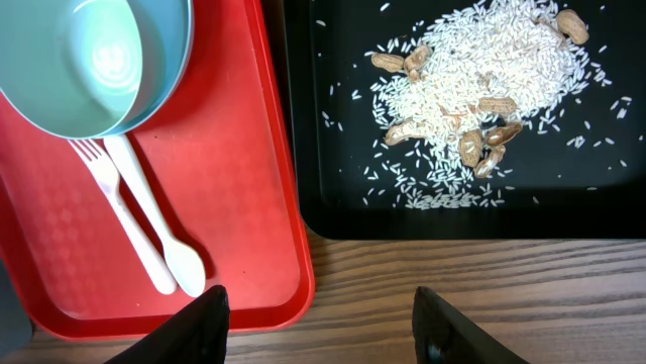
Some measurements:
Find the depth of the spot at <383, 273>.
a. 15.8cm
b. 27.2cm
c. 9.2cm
b
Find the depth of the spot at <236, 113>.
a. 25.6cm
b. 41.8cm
a
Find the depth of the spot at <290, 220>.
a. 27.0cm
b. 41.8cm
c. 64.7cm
a
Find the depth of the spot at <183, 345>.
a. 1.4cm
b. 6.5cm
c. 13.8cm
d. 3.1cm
b
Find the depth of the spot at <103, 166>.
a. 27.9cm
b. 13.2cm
a
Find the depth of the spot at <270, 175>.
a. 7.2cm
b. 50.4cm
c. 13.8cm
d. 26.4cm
d
